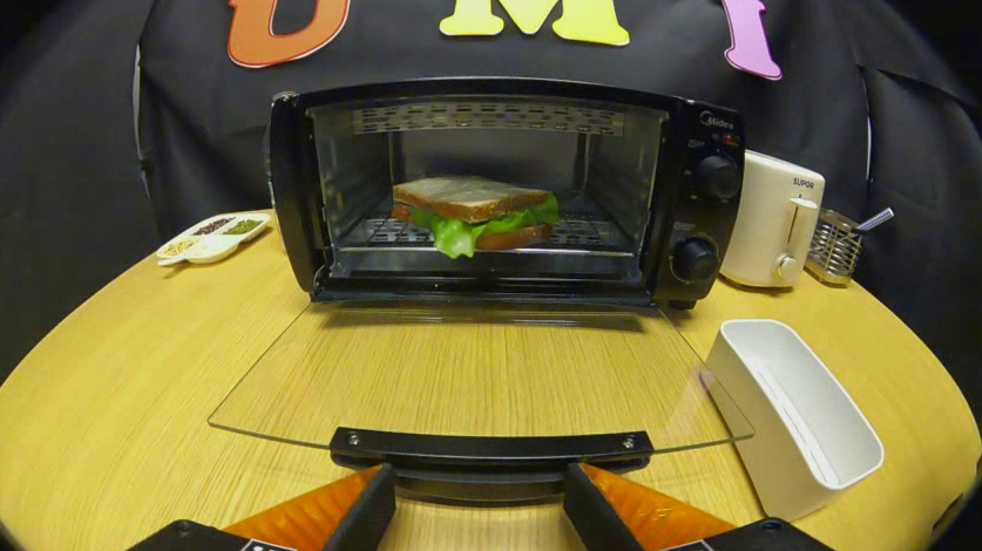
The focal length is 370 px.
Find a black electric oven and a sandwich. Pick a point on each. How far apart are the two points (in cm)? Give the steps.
Black electric oven: pixel (634, 152), depth ~ 26.7 cm
Sandwich: pixel (482, 213), depth ~ 26.6 cm
Offset in the image plane ~ 14.1 cm
Depth offset = 26.7 - 26.6 = 0.1 cm
Distance = sqrt(offset in the image plane**2 + depth offset**2) = sqrt(14.1**2 + 0.1**2) = 14.1 cm
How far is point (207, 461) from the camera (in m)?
0.160
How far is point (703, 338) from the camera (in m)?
0.268
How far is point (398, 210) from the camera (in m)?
0.317
